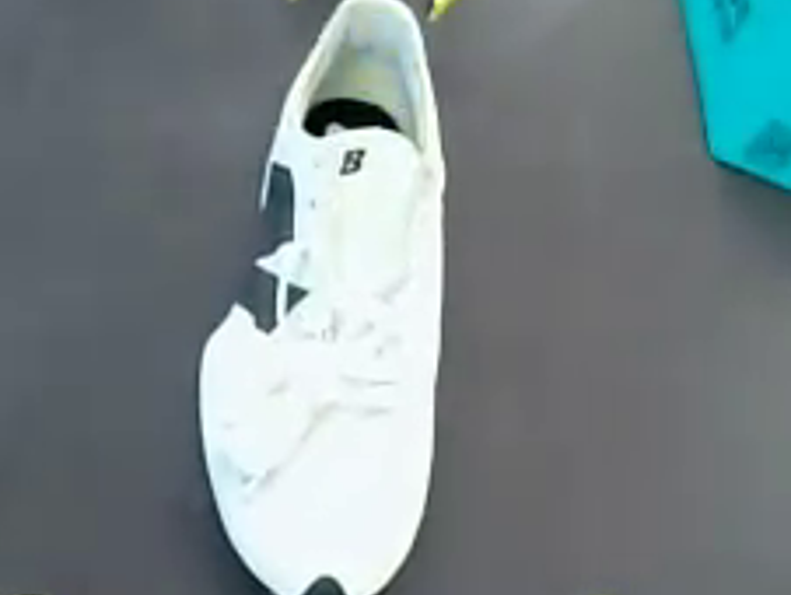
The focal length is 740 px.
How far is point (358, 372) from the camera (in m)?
0.297
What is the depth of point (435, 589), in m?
0.339
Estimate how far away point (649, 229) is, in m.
0.444
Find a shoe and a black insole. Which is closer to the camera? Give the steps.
Shoe: pixel (316, 379), depth ≈ 29.6 cm
Black insole: pixel (348, 110), depth ≈ 37.2 cm
Compare the depths: 29.6 < 37.2
Closer: shoe
